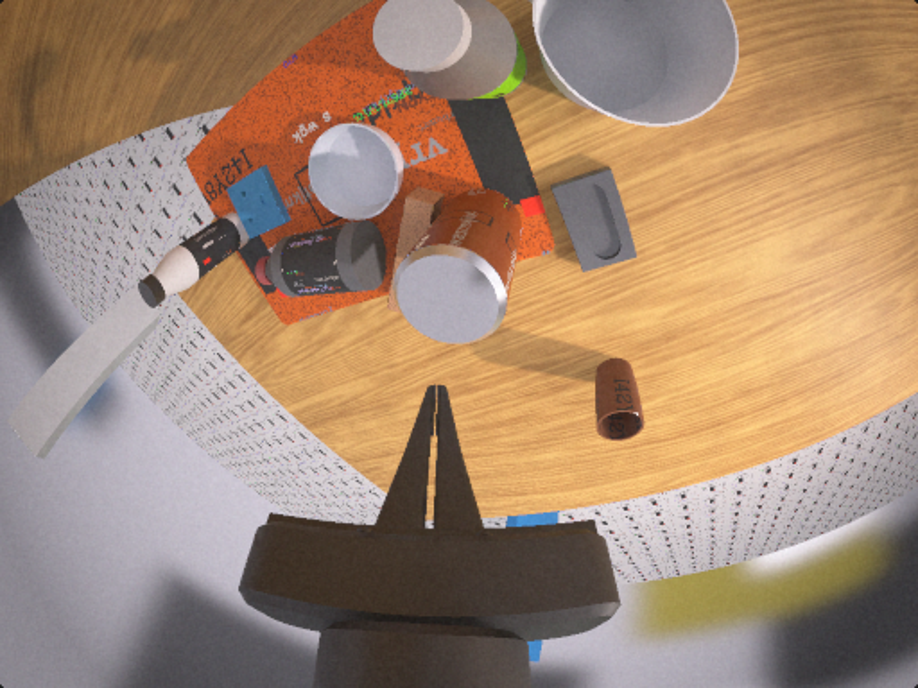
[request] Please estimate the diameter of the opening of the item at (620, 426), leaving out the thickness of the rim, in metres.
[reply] Approx. 0.041 meters
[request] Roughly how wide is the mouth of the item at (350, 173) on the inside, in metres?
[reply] Approx. 0.080 meters
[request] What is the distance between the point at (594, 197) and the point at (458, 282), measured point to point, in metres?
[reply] Approx. 0.142 meters
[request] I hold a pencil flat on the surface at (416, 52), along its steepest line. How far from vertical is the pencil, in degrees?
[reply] Approx. 90°
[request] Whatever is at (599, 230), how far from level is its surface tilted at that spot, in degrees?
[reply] Approx. 1°
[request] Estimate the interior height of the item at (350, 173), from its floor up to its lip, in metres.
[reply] Approx. 0.021 meters
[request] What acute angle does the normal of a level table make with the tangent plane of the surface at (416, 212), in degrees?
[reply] Approx. 89°
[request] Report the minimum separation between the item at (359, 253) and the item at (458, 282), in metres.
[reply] Approx. 0.061 meters
